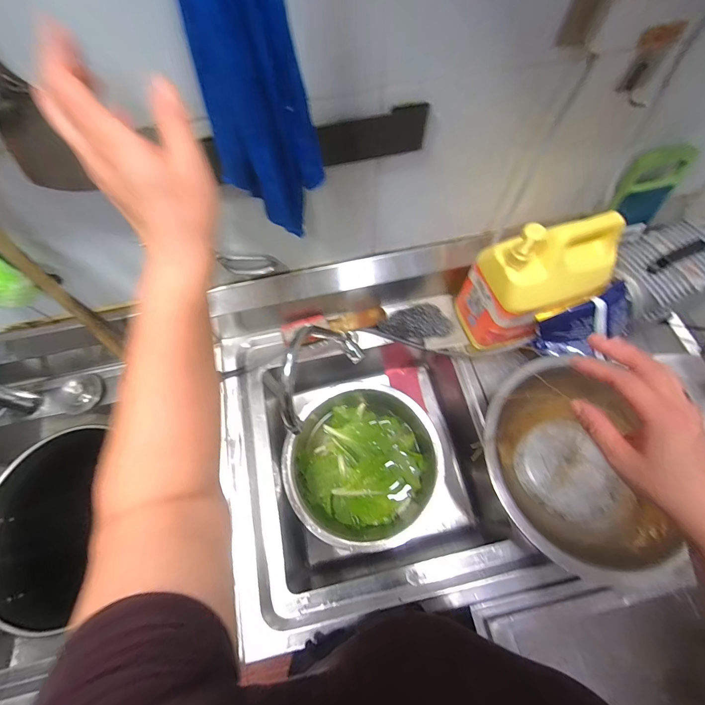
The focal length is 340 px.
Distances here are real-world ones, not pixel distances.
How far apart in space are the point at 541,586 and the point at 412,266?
652 millimetres

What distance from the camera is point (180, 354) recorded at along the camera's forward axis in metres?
0.261

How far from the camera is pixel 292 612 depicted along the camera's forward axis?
21.17 inches

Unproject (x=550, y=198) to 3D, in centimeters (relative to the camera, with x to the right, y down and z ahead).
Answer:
(36.8, -28.6, 62.5)

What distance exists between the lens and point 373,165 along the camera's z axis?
1.518 ft

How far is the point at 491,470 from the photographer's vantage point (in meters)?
0.526

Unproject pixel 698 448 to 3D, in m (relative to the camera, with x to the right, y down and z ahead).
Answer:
(0.255, 0.071, 0.247)

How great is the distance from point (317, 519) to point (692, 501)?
0.610 meters

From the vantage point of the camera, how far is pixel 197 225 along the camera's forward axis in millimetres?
234

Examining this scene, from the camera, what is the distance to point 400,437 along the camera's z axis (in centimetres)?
80.7

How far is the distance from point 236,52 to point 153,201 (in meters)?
0.156

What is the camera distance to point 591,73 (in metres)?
0.396

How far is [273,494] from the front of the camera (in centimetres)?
61.8

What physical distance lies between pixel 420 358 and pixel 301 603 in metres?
0.576

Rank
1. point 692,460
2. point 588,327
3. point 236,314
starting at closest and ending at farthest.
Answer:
point 692,460
point 588,327
point 236,314

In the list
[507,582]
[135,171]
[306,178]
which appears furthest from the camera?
[507,582]

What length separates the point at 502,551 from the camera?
0.570 m

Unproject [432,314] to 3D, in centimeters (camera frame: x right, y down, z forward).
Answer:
(16.3, -7.7, 68.6)

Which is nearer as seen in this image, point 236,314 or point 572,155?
point 572,155

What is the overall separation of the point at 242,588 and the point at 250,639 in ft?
0.229

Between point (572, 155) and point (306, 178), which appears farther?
point (572, 155)

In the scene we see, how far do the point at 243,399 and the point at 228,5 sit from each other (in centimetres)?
57.0

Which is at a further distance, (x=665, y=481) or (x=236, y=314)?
(x=236, y=314)
